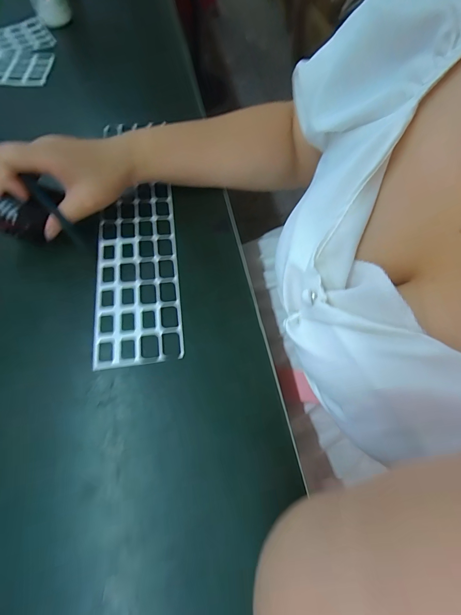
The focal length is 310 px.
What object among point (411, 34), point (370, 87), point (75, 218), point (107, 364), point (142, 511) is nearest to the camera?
point (411, 34)

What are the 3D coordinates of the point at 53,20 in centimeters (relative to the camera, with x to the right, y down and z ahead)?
(-28.3, -45.9, 49.4)

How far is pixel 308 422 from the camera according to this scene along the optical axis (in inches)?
13.08

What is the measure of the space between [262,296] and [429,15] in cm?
27.2

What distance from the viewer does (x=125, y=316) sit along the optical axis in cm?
28.2

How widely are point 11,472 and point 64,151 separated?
26.0cm

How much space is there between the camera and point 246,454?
9.22 inches

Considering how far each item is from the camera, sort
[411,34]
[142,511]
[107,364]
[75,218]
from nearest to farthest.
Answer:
[411,34] → [142,511] → [107,364] → [75,218]

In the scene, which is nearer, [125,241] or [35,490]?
[35,490]

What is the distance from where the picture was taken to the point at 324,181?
231 mm

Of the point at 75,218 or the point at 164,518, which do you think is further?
the point at 75,218

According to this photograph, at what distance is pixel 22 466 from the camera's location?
0.229 m

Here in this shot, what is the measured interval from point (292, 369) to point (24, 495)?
253 millimetres

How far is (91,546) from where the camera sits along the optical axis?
0.205 metres

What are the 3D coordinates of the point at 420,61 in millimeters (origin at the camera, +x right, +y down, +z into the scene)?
(107, -138, 173)

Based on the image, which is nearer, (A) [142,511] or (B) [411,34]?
(B) [411,34]

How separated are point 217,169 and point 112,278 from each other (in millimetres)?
161

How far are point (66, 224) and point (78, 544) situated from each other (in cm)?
25.9

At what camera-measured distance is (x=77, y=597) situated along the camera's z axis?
19.3 cm

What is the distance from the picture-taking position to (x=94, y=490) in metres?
0.222

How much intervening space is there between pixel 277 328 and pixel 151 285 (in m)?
0.154

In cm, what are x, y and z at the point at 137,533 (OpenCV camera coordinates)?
(-6.3, 15.3, 20.9)

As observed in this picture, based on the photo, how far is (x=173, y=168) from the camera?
316mm
